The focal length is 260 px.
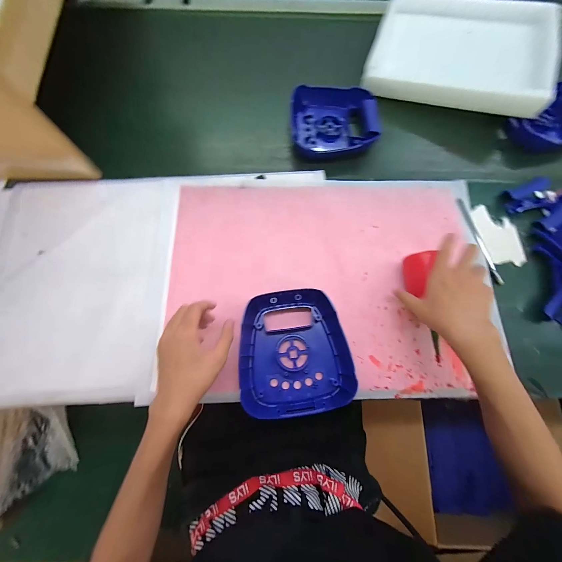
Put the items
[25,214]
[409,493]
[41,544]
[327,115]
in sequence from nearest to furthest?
[25,214] → [327,115] → [409,493] → [41,544]

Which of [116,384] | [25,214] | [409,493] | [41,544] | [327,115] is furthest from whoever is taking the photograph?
[41,544]

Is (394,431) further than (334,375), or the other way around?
(394,431)

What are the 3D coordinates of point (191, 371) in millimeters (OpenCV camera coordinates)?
(-104, 105, 298)

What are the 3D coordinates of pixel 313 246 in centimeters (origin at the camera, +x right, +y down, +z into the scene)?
(6.0, -6.5, 48.3)

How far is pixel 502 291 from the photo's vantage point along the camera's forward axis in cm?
45.3

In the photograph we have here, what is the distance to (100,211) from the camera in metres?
0.473

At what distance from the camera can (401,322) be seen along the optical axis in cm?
43.3

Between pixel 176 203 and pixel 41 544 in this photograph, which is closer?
pixel 176 203

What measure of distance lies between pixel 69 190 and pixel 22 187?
0.107m

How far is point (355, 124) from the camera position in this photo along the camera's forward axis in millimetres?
559

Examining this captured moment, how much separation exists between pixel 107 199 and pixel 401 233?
1.818 feet

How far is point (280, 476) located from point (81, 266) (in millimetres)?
498

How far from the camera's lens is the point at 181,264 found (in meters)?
0.460

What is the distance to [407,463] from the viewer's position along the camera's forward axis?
764 mm

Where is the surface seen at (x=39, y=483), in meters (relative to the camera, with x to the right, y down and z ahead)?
(-0.868, 0.727, 0.925)

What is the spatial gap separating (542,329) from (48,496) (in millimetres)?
1537

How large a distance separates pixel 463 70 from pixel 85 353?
1075 millimetres

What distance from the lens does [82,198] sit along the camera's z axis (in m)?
0.481

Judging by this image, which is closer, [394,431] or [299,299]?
[299,299]

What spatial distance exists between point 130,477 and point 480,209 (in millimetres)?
695

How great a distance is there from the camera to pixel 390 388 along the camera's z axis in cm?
40.3

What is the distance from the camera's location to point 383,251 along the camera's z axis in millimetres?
466
